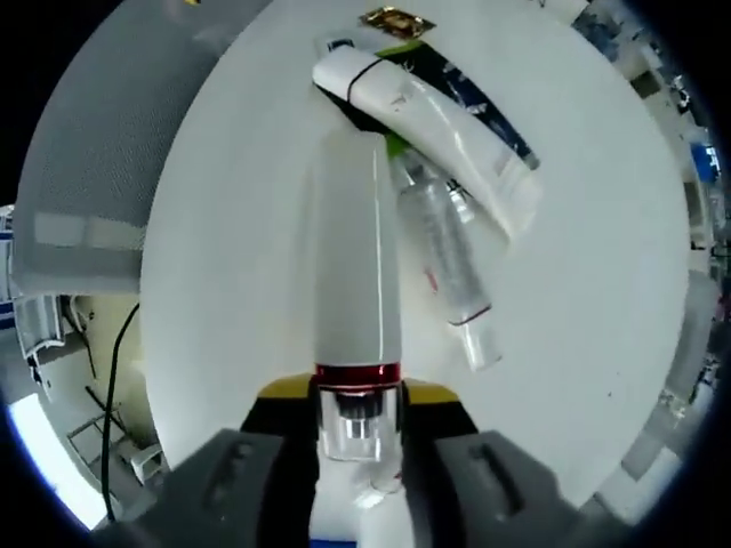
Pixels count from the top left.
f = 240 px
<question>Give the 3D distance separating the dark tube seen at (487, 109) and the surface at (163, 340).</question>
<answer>348mm.</answer>
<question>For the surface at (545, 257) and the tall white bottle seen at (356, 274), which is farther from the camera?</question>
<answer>The surface at (545, 257).</answer>
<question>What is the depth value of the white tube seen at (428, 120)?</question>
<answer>122mm.</answer>
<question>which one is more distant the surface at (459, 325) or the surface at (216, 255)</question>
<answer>The surface at (216, 255).</answer>
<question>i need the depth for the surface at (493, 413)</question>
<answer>159mm.</answer>
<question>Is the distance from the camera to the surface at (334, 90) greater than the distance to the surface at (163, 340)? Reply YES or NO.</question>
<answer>NO.</answer>
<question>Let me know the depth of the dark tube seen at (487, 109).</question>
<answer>142mm.</answer>
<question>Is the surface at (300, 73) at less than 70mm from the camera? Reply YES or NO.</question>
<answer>NO.</answer>
